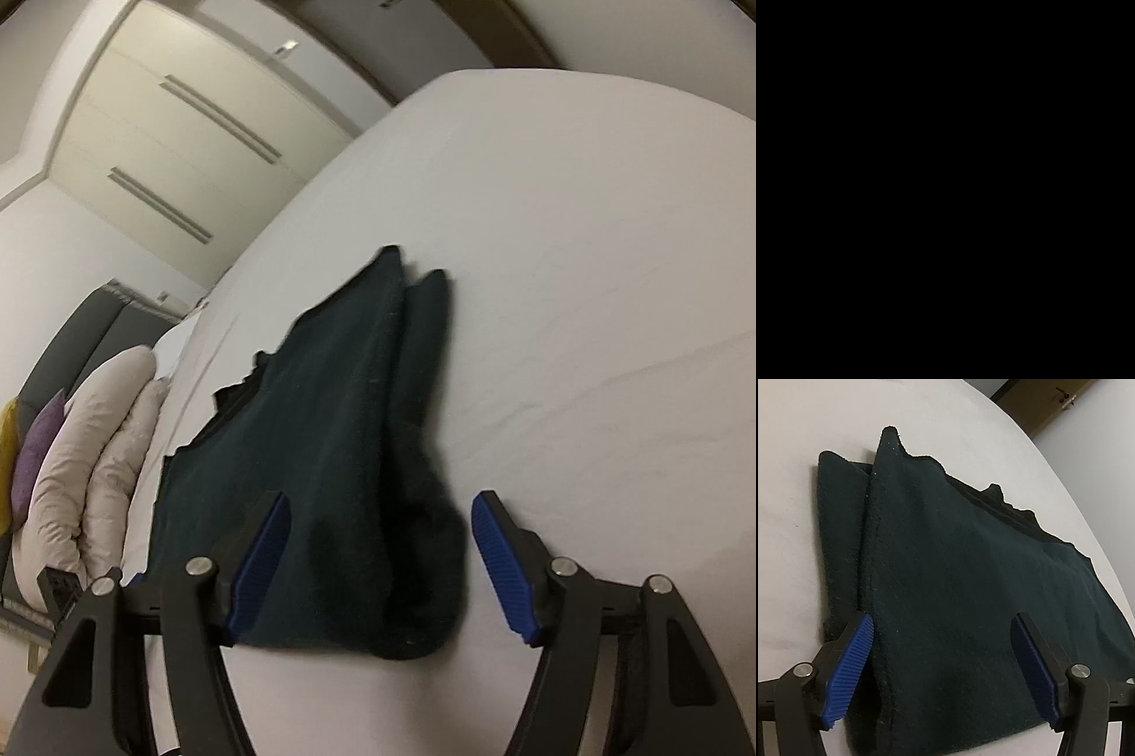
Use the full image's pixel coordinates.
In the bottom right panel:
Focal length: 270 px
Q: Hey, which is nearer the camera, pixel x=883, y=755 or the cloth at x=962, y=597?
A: Pixel x=883, y=755.
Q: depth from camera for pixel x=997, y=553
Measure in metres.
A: Roughly 0.273 metres.
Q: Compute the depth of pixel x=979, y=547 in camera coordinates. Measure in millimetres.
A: Roughly 260 millimetres.
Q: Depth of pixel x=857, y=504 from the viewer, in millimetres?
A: Roughly 187 millimetres.
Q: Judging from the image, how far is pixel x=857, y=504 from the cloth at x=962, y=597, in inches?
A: Roughly 4.2 inches.
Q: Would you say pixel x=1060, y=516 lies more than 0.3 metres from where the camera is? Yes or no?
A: Yes.
